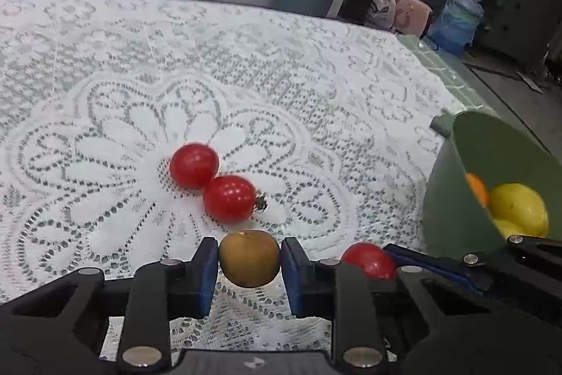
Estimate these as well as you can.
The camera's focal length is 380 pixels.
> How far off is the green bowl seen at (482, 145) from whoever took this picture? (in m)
0.301 m
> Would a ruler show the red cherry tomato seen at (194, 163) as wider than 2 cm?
Yes
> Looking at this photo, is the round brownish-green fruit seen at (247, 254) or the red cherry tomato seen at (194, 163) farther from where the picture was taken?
The red cherry tomato
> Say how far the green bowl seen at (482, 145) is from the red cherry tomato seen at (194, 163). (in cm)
25.8 cm
